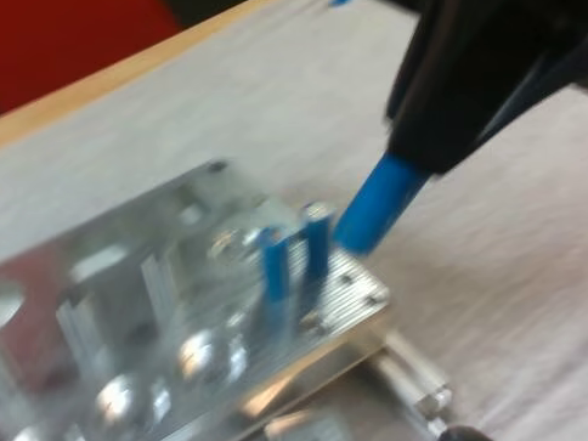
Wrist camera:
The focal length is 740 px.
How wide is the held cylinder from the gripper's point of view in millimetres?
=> Around 16 mm across.
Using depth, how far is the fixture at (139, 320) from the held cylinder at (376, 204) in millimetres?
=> roughly 222 mm
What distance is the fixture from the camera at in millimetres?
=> Its depth is about 441 mm.
